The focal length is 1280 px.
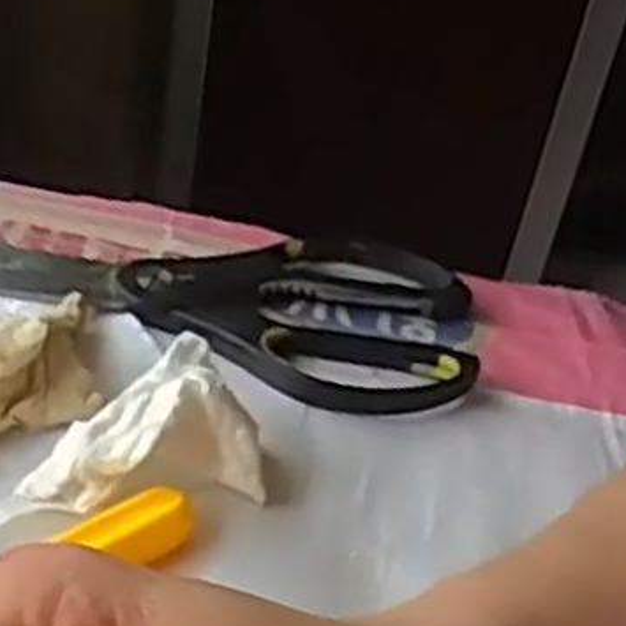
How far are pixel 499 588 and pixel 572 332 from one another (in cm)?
25.7

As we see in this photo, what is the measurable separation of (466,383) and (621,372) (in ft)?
0.231

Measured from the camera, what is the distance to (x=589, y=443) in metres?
0.455

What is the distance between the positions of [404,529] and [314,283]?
12.6 centimetres

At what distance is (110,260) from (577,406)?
0.610ft

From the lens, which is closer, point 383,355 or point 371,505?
point 371,505

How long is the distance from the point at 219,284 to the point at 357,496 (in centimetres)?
11.3

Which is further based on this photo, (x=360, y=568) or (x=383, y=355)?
(x=383, y=355)

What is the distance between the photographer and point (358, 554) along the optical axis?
394 mm

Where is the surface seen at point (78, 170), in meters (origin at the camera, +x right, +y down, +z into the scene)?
(-0.361, -0.220, 1.969)

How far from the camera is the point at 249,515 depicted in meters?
0.393

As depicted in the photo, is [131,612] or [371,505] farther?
[371,505]

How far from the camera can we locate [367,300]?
0.503 meters

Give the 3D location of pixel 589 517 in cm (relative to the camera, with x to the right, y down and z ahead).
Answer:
(6.8, 5.1, 32.0)

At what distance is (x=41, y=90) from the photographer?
6.350 ft

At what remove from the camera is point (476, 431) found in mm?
451

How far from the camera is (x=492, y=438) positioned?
0.449 meters

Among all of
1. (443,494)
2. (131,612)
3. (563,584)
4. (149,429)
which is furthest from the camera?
(443,494)

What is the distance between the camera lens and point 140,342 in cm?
45.9

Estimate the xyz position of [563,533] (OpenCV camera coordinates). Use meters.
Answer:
(0.059, 0.053, 0.308)

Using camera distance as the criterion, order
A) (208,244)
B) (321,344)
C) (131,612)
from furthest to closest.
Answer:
(208,244), (321,344), (131,612)

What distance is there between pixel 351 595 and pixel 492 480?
7.3 centimetres

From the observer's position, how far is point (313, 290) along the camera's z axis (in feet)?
1.639
